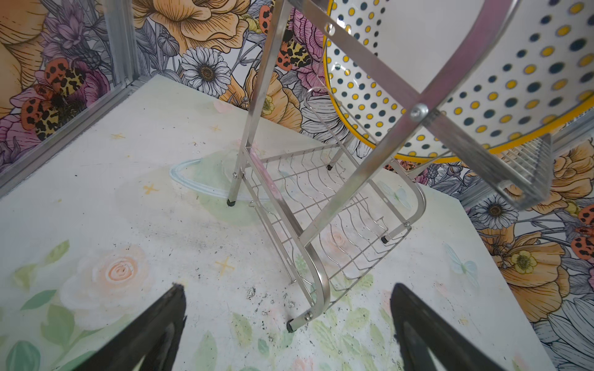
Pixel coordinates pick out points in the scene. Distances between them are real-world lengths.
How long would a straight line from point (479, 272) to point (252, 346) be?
0.657 m

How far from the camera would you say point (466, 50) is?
0.104 m

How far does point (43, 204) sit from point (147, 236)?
0.144 m

